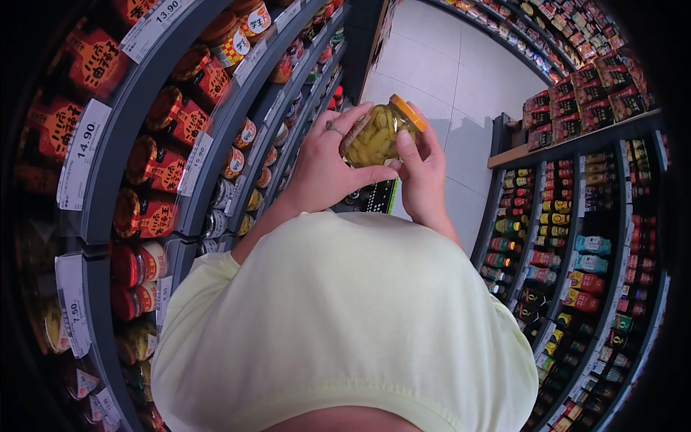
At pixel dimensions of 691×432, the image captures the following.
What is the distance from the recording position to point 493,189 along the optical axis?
1.42 meters

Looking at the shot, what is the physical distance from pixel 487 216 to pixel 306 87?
4.937 ft

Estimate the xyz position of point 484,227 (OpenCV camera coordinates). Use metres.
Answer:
(1.067, 0.057, 1.416)

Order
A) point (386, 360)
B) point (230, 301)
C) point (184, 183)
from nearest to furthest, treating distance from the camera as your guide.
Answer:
point (386, 360) < point (230, 301) < point (184, 183)

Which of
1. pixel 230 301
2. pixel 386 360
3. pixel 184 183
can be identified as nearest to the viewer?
pixel 386 360

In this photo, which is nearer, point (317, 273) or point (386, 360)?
point (386, 360)

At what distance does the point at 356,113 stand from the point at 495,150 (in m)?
1.86

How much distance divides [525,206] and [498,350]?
4.936 ft

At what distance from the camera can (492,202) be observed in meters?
1.41

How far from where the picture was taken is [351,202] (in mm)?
1270

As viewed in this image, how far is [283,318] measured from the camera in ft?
0.49

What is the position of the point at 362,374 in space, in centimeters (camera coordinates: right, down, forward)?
(1.3, 10.6, 12.4)

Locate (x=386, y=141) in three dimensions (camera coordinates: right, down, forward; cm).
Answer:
(4.7, -8.4, 22.3)

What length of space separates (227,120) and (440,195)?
13.22 inches

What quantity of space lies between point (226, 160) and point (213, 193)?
73 millimetres

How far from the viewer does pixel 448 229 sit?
26.4 cm

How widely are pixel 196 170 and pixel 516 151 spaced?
1.83 metres

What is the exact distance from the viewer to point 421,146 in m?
0.26

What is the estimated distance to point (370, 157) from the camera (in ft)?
0.79

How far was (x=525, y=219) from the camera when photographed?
3.732ft

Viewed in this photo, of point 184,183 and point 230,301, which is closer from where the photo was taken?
point 230,301

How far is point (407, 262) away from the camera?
188 millimetres

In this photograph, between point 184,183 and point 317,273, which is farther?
point 184,183
